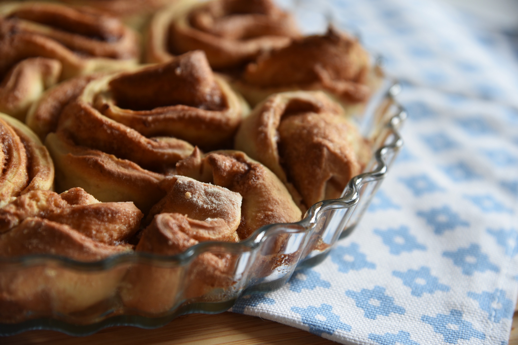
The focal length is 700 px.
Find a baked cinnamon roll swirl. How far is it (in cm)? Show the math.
Position in the image: (136, 127)
Endpoints: (50, 152), (238, 96)
Size in the image = sqrt((238 - 50)^2 + (152 - 96)^2) = 196 px
Real size ≈ 7.5 cm
Depth = focal length * real size / size in the image = 700 * 7.5 / 196 = 26.8 cm
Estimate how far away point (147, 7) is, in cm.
35.4
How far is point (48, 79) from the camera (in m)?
0.30
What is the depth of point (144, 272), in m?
0.22
